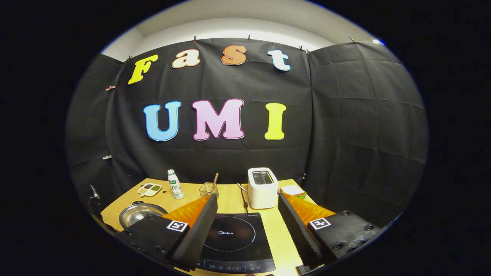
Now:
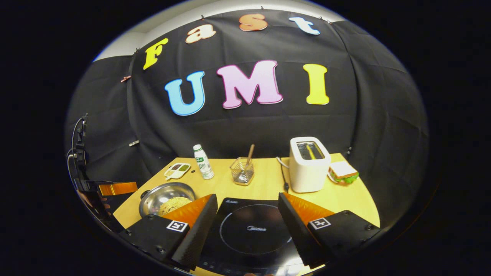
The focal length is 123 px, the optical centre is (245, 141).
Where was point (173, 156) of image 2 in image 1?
[143, 177]
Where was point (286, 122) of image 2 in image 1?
[245, 154]
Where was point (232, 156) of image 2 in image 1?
[199, 181]
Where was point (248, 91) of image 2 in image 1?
[216, 126]
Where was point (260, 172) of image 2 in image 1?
[224, 194]
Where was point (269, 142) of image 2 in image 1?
[230, 171]
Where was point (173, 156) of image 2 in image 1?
[144, 176]
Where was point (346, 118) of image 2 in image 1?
[300, 149]
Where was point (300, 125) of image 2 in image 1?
[258, 157]
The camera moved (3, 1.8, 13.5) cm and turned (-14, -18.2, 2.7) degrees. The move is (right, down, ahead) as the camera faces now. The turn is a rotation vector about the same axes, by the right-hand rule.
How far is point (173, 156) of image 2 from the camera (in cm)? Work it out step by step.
Same point in image 1: (144, 176)
Lens distortion: too large to triangulate
Depth by eye: about 90.9 cm
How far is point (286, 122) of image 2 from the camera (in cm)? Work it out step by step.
Same point in image 1: (245, 154)
Lens distortion: small
Corrected for the turn = (245, 154) rotated by (14, 18.2, -2.7) degrees = (286, 122)
Disparity in x = 286 - 286 = 0 px, too small to triangulate
Depth by eye: about 74.2 cm
